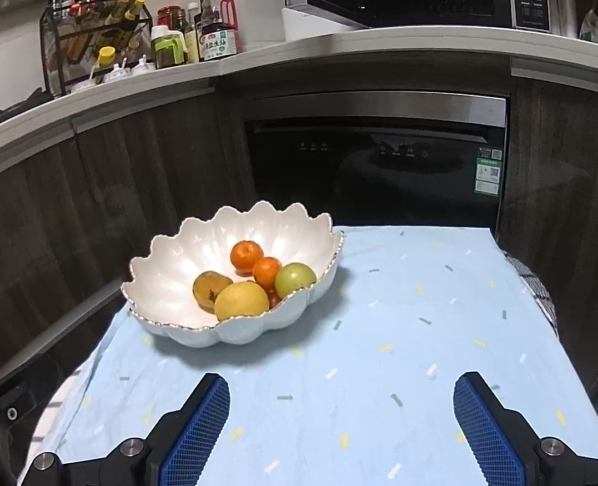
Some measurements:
The depth of point column 440, row 37 is 16.9 in.
In camera coordinates, point column 204, row 312 has a depth of 16.2 in.
The distance of point column 462, row 461 from point column 459, row 109 is about 20.0 in.
